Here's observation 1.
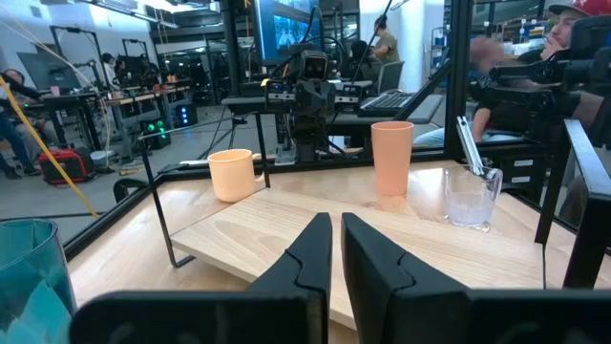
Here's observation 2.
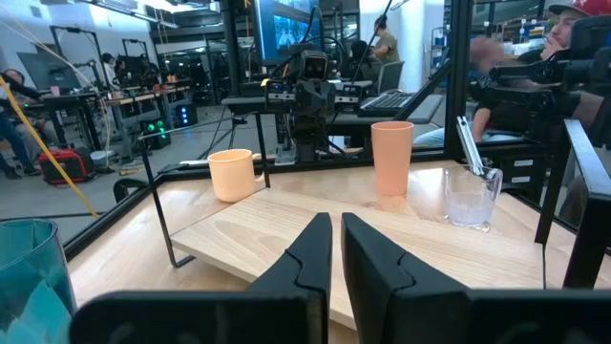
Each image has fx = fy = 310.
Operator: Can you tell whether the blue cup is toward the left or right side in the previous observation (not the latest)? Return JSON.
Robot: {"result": "left"}
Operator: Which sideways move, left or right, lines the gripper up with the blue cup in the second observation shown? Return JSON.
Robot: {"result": "left"}
